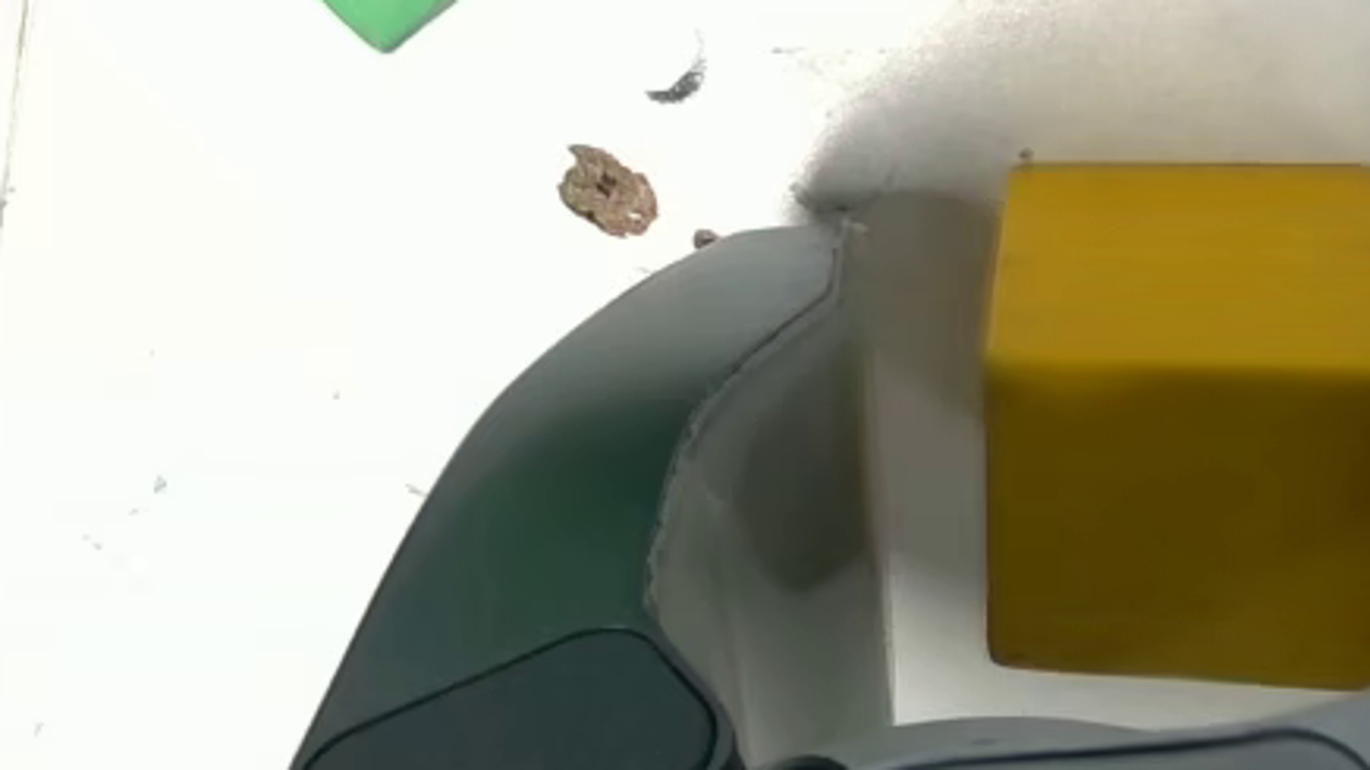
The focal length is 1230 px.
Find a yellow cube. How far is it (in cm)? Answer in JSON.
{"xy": [1223, 372], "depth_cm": 10.0}
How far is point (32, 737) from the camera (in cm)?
24.2
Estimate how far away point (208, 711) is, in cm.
22.7
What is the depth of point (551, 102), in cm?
14.4
